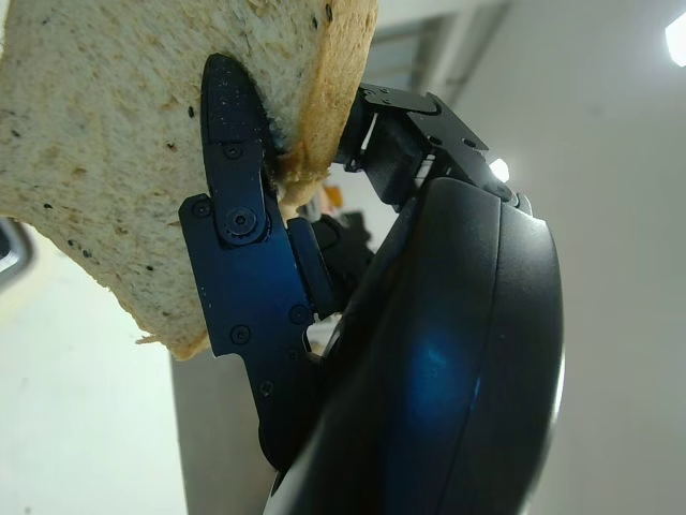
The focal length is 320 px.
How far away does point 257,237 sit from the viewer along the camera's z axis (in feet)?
0.248

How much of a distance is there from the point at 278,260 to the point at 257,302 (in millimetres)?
11

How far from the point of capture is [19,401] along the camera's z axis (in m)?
0.333

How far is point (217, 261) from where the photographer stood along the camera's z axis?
7.6 centimetres

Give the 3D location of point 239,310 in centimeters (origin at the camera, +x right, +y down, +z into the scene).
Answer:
(-2.2, 1.3, 7.4)

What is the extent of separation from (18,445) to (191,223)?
432 mm

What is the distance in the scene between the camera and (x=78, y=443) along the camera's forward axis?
15.49 inches

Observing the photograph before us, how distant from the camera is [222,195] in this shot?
7.7 cm

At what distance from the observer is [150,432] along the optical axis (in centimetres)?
52.3

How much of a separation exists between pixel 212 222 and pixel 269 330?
0.029 metres

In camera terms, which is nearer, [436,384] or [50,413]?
[436,384]

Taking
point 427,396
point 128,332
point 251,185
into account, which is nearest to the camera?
point 427,396

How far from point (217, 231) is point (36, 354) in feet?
1.421

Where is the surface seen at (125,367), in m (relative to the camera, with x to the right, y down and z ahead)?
(-0.320, 0.175, 0.495)

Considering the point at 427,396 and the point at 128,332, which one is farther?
the point at 128,332

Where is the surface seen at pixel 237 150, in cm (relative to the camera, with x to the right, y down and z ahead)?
(-2.4, -2.6, 8.0)

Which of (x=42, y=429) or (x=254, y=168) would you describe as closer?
(x=254, y=168)

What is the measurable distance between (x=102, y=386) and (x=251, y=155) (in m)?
0.518

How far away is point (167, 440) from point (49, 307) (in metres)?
0.324

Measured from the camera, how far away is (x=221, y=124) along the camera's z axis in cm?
8.2

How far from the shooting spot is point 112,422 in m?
0.451

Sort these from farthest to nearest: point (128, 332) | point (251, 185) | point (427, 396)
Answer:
point (128, 332) → point (251, 185) → point (427, 396)

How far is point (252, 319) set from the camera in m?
0.074
